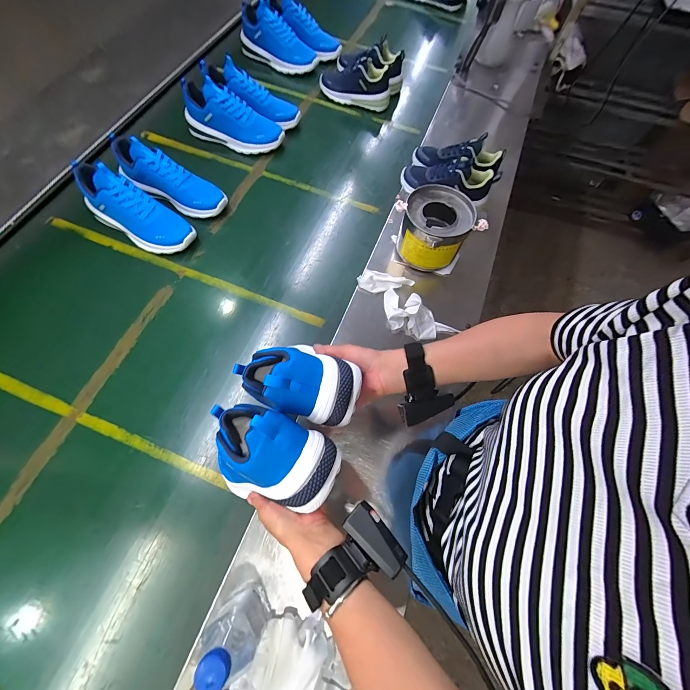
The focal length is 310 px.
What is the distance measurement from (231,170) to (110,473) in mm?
754

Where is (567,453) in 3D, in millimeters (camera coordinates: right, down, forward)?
(160, 79, 226)

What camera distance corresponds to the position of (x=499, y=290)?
1515 mm

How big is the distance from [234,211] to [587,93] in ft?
4.86

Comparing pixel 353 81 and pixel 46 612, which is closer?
pixel 46 612

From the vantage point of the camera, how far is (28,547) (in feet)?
1.56

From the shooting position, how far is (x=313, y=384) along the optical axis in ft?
1.17

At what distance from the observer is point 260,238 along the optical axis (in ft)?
2.48

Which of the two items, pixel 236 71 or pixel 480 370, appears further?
pixel 236 71

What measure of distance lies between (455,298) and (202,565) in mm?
673

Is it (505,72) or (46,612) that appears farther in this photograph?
(505,72)

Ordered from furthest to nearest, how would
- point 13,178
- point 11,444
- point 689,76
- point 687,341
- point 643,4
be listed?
point 689,76, point 643,4, point 11,444, point 13,178, point 687,341

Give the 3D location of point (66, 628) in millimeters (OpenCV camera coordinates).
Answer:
(-395, 403, 446)

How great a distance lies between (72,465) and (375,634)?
55.3cm

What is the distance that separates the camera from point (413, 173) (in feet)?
2.48

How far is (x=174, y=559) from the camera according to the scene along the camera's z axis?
0.49 m

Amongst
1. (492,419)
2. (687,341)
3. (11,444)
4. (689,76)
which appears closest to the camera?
(687,341)

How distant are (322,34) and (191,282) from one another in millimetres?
902

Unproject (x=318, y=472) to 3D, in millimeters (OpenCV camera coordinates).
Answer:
(-28, 134, 330)

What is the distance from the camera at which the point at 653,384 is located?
198 millimetres

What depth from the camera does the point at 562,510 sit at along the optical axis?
214 millimetres

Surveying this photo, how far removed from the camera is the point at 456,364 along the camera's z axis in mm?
372

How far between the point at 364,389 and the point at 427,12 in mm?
1595
